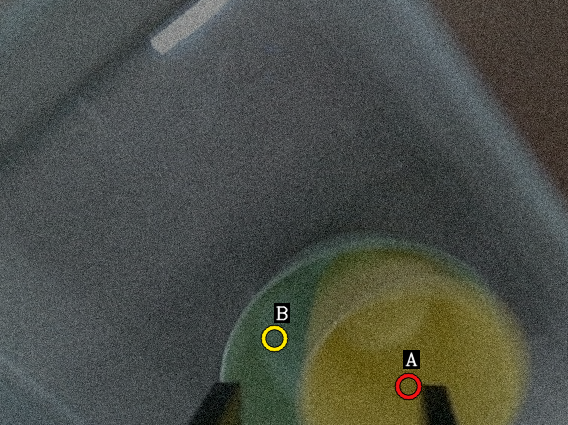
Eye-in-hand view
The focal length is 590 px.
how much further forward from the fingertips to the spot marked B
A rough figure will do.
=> 11 cm
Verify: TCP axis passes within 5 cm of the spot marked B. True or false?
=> true
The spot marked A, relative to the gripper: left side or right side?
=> right
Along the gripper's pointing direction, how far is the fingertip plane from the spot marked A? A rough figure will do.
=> 7 cm
